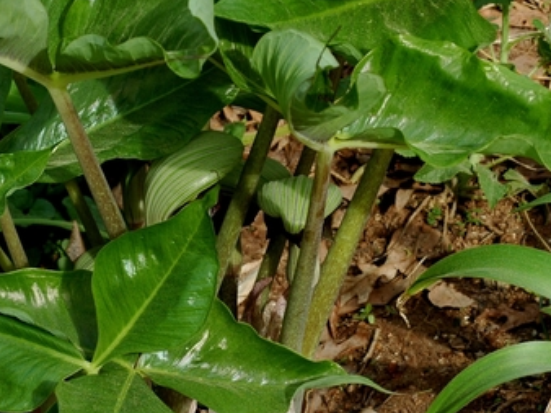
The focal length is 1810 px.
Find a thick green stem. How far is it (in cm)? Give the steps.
Location: (344, 247)
Endpoints: (304, 353), (385, 149)
Apparent span = sqrt((385 - 304)^2 + (353 - 149)^2) = 219 px
True span: about 15.8 cm
Depth = focal length * true span / apparent span = 1810 * 15.8 / 219 = 130.6 cm
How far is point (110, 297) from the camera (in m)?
1.180
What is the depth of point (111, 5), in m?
1.145
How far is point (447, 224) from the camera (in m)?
1.729
